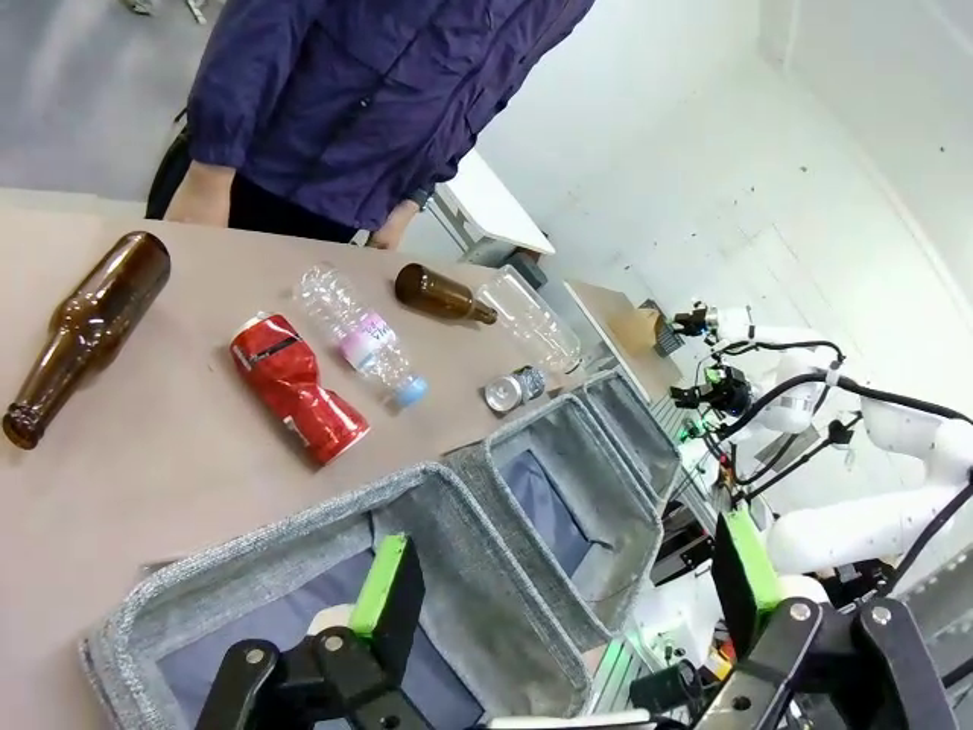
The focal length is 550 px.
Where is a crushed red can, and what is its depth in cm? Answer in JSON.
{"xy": [275, 361], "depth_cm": 40.1}
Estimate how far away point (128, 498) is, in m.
0.28
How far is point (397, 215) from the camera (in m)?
0.80
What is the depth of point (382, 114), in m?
0.60
